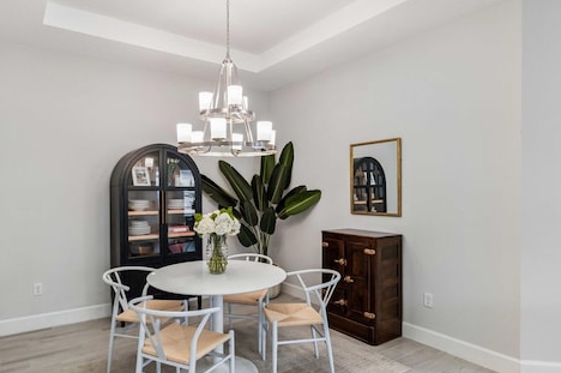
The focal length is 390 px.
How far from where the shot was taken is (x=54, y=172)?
3.69m

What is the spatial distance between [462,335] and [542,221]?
3.58 feet

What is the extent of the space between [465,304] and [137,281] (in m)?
2.96

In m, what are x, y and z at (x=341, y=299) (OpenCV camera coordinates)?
(0.57, 1.07, 3.69)

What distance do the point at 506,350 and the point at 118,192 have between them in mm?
3584

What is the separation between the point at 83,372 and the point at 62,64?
114 inches

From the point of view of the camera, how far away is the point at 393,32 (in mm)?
3558

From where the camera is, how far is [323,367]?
115 inches

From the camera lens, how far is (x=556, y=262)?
2.87 m

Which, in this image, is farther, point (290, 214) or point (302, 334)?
point (290, 214)

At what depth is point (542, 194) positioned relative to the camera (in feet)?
9.49

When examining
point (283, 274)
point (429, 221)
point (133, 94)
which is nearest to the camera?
point (283, 274)

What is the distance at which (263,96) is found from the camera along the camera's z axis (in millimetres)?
5354

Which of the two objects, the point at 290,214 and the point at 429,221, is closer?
the point at 429,221

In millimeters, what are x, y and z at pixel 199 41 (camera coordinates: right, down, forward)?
(-862, -1526, 4107)

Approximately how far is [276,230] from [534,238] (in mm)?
3046

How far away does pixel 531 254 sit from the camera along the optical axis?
9.51 ft

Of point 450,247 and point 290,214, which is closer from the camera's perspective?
point 450,247

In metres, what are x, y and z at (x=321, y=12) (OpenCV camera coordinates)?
(0.36, -1.56, 3.60)

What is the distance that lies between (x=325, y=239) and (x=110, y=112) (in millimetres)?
2623

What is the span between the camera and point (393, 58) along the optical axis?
3.79 m

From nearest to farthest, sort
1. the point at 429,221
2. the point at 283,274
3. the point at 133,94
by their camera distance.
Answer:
the point at 283,274 < the point at 429,221 < the point at 133,94

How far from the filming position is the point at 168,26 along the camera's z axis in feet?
12.4
